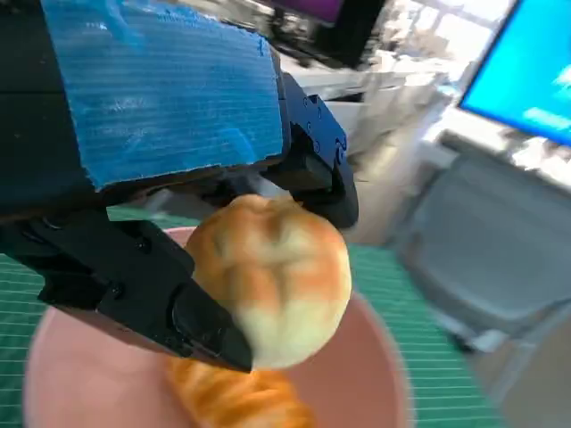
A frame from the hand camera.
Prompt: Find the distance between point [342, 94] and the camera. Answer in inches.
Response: 63.5 in

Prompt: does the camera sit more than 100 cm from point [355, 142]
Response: yes

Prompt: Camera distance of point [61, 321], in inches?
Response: 6.5 in

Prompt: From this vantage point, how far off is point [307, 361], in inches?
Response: 9.8 in

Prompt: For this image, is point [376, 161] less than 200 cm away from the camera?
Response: no

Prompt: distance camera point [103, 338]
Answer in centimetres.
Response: 20.7 cm

